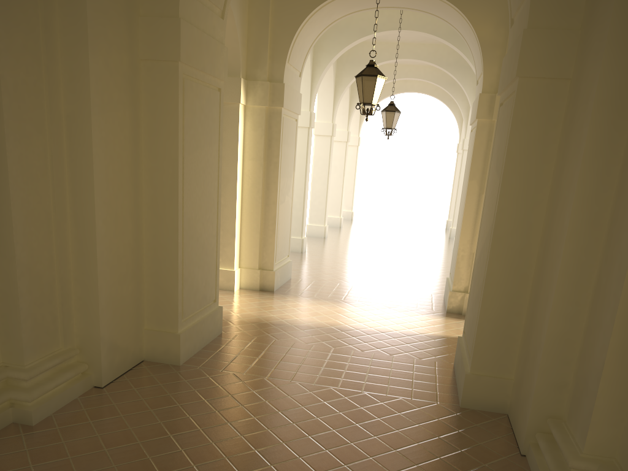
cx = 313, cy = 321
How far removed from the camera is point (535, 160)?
5483 millimetres

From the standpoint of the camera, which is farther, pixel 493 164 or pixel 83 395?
pixel 493 164

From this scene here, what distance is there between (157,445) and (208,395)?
1180 mm

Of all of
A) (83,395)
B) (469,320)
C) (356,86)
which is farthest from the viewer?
(356,86)

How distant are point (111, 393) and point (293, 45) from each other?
7.44 metres

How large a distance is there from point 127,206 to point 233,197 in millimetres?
4474

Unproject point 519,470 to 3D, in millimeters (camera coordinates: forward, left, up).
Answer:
(5025, -1925, -1393)

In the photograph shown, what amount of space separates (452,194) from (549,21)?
21345 mm

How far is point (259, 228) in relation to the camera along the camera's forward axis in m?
10.8

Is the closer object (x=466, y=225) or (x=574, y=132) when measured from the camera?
(x=574, y=132)

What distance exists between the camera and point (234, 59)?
969cm

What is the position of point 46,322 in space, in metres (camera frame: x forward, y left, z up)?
(5.50, 2.74, -0.02)

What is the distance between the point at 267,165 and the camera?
34.5 feet

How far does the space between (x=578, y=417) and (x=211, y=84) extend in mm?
5746

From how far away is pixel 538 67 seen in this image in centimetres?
523

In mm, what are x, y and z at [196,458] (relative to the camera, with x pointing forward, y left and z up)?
(4809, 1052, -1229)

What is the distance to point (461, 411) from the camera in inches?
243

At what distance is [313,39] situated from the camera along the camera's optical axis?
10.8 m

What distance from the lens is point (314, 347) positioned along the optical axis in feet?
26.1

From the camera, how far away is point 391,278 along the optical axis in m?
13.4

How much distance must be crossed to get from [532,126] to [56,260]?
5021 mm

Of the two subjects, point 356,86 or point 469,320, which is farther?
point 356,86

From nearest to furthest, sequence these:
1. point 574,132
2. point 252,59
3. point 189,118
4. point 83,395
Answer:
point 574,132 < point 83,395 < point 189,118 < point 252,59
